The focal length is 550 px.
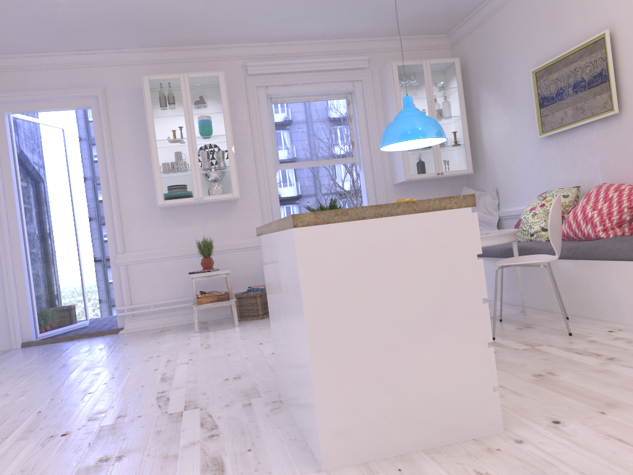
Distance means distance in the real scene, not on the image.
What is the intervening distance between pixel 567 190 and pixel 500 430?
3.16 m

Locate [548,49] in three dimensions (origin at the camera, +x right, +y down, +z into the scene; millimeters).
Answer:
(2051, -1662, 4856)

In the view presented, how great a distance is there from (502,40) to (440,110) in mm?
943

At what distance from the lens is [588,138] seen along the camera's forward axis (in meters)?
4.50

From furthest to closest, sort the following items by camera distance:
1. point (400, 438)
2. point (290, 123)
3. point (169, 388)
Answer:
point (290, 123) > point (169, 388) > point (400, 438)

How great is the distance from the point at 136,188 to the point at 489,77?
3.92m

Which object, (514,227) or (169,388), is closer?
(169,388)

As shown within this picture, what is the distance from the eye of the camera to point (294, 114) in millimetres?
6285

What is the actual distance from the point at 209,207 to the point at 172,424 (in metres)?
3.68

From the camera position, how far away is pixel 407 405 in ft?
6.06

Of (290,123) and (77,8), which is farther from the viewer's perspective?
(290,123)

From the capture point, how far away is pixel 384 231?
1843 millimetres

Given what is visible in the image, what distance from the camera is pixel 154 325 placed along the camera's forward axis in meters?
5.73

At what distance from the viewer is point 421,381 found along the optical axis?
186 cm

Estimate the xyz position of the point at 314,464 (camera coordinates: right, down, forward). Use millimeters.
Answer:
(-5, 764, 1844)

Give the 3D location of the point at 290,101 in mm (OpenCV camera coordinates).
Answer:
(-294, -1553, 6273)

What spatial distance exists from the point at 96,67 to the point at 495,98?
4.19 metres

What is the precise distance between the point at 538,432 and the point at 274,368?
68.7 inches

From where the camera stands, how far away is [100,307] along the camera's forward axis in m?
8.81

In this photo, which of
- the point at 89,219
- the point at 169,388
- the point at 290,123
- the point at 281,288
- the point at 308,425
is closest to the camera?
the point at 308,425

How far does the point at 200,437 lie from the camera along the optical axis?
2.25m

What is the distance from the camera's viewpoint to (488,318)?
6.28 ft

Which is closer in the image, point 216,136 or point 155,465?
point 155,465
